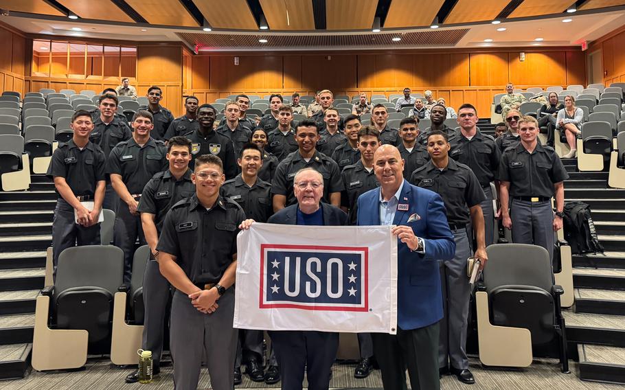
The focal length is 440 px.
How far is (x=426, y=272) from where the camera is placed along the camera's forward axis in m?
2.22

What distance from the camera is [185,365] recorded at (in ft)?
7.82

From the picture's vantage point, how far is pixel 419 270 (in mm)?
2230

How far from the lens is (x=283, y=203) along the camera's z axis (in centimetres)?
340

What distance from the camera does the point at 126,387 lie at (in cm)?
319

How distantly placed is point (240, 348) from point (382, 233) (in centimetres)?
172

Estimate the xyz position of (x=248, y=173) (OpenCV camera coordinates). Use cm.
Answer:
(-49, -17, 341)

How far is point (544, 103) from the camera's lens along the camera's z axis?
942cm

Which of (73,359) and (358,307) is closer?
(358,307)

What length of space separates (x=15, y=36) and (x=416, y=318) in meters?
15.1

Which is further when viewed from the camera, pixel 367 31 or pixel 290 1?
pixel 367 31

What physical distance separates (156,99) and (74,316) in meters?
3.10

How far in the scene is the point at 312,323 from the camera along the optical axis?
2311 millimetres

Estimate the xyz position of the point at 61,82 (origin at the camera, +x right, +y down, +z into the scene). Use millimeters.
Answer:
(-7832, -3503, 13867)

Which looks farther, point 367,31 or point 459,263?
point 367,31

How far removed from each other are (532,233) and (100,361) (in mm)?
3882

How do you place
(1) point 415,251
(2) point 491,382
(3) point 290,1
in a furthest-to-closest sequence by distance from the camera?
(3) point 290,1, (2) point 491,382, (1) point 415,251

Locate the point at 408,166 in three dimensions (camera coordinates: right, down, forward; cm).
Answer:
(91, -27, 422)

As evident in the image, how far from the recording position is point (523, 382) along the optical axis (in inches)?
127

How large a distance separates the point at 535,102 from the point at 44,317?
981 cm

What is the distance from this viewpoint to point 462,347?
3.30m

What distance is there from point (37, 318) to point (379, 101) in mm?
11254

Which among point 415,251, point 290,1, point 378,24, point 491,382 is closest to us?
point 415,251
